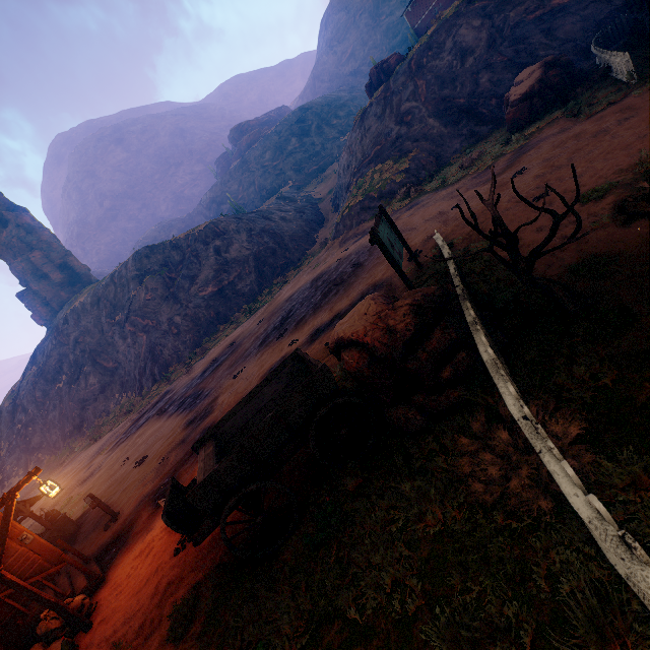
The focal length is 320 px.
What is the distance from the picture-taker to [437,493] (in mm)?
3672

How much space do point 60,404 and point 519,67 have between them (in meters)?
53.9

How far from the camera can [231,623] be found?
448 cm

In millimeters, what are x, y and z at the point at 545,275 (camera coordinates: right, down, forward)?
(4075, -909, 5996)

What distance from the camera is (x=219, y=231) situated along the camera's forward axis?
118 feet

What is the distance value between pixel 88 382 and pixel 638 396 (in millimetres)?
46141

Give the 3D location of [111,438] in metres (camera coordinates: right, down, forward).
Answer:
(-15.91, 8.43, 24.19)

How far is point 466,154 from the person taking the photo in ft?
69.0

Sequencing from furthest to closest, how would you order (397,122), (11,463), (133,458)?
(11,463) > (397,122) > (133,458)

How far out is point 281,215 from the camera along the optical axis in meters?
40.6

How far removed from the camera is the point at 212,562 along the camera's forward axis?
226 inches

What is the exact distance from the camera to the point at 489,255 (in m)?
8.08

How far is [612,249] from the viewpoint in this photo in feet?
17.6

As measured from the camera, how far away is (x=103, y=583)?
7719 mm

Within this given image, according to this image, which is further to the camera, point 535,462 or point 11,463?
point 11,463

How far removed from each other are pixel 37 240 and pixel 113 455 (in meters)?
53.9

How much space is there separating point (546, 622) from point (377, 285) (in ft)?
32.9

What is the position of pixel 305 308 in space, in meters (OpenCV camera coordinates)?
(-1.01, -0.86, 16.64)

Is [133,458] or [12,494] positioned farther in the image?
[133,458]

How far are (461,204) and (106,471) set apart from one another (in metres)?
21.2

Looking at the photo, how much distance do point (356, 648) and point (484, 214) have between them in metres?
11.0

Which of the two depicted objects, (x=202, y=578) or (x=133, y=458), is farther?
(x=133, y=458)

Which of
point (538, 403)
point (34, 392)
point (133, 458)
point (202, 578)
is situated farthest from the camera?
point (34, 392)
